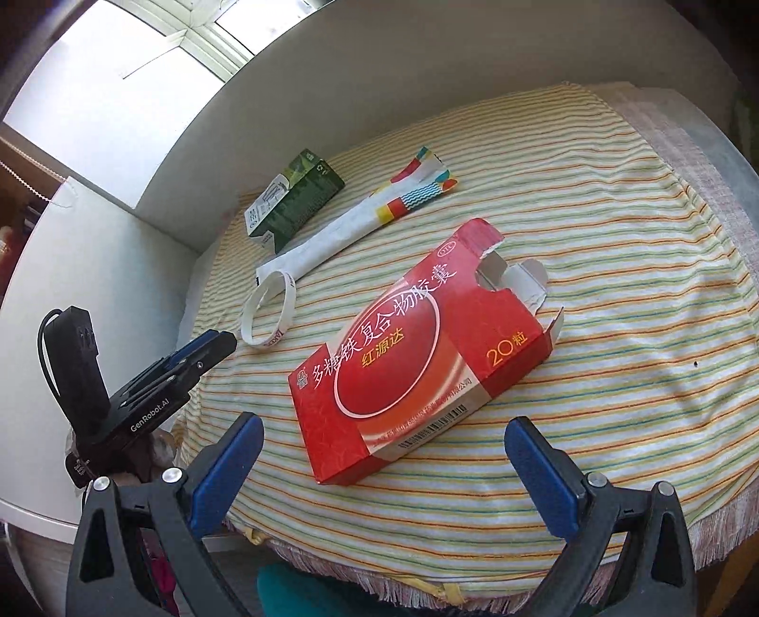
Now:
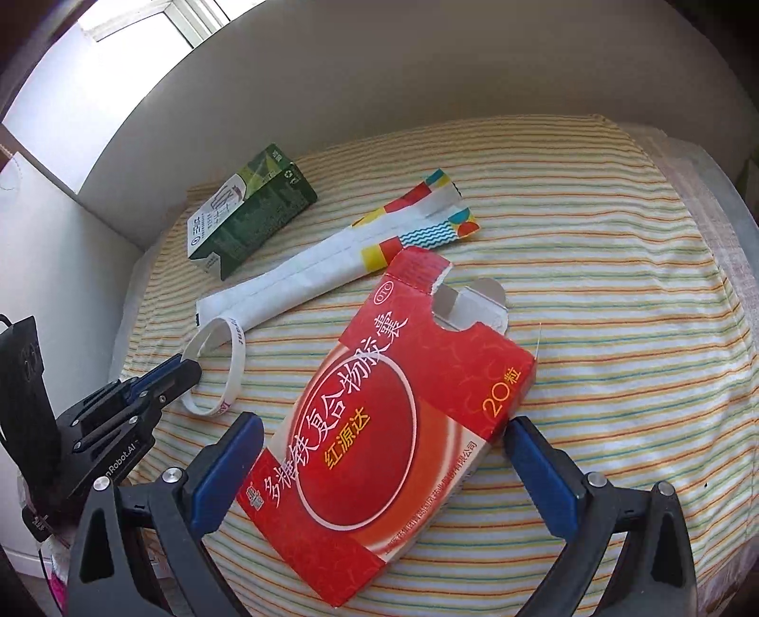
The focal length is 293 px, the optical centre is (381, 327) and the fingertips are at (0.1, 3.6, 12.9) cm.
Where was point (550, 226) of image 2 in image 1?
[514, 171]
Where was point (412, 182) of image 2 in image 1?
[410, 160]
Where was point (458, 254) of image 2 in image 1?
[442, 202]
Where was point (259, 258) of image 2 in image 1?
[304, 232]
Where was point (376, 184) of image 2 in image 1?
[386, 167]
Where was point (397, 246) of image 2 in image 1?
[400, 204]
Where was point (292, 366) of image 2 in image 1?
[333, 295]
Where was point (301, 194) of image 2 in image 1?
[331, 182]
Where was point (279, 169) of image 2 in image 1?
[312, 165]
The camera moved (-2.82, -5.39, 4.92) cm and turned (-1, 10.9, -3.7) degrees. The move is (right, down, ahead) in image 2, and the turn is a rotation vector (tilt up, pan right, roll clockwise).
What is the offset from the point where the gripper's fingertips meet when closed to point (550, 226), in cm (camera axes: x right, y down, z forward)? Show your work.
Same point in image 1: (514, 171)
Lens distortion: noticeable, but triangulation still works here
Without the rotation = (514, 171) rotated by (1, -10.9, 3.7) degrees = (461, 182)
Shift in x = 461 - 550 = -89 px
Pixels from centre = 461 - 381 = 80 px
Depth = (focal length * move right - pixels from centre * move ahead) / shift = (293 * (-2.82) - 80 * 4.92) / (-89) = (-826.26 - 393.6) / (-89) = -1219.86 / (-89) = 13.7 cm
Right of the camera ~ 9.4 cm
Down from the camera ~ -5.7 cm
Offset = (right, down, depth) - fingertips = (9.4, -5.7, 13.7) - (0.1, 3.6, 12.9) = (9.3, -9.3, 0.8) cm
Between the fingers? no
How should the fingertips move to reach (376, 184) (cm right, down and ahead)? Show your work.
Same point in image 1: (386, 167)
Lens distortion: too large to triangulate
Depth ~ 19.7 cm
Right of the camera ~ -0.4 cm
Down from the camera ~ -10.5 cm
Offset = (right, down, depth) - fingertips = (-0.4, -10.5, 19.7) - (0.1, 3.6, 12.9) = (-0.5, -14.1, 6.8) cm
Between the fingers? no
